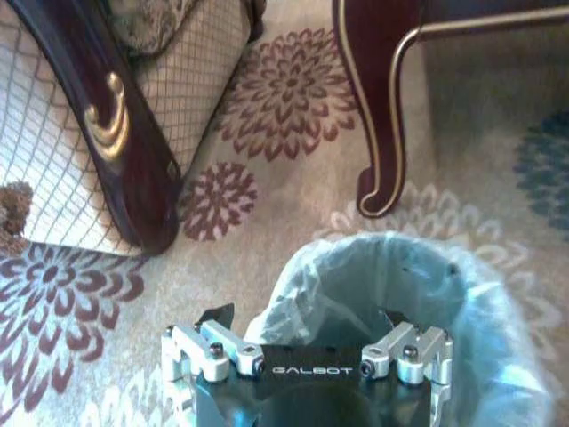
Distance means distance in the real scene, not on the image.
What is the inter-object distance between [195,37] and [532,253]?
85.0 centimetres

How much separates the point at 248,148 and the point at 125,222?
394 millimetres

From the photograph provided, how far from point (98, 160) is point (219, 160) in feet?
1.249

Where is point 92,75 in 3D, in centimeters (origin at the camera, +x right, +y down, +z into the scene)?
(-33.5, -18.0, 49.0)

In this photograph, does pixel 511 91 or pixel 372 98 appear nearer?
pixel 372 98

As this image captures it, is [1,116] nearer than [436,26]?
No

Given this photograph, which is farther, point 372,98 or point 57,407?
point 57,407

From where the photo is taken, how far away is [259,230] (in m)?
0.712

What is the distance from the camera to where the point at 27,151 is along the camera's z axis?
1.809 ft

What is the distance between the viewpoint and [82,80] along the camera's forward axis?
0.481 metres

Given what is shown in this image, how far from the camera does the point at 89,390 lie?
0.571 m

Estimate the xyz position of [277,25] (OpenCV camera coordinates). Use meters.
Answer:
(-0.045, -0.628, 1.271)

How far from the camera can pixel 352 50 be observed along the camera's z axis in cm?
46.7

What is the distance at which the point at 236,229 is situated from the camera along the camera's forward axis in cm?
72.9

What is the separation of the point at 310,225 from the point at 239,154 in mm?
321

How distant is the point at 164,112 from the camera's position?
67.8cm

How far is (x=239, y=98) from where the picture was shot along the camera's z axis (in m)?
1.040

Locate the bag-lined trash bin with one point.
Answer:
(444, 302)

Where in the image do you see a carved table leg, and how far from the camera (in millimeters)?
(379, 115), 523 millimeters
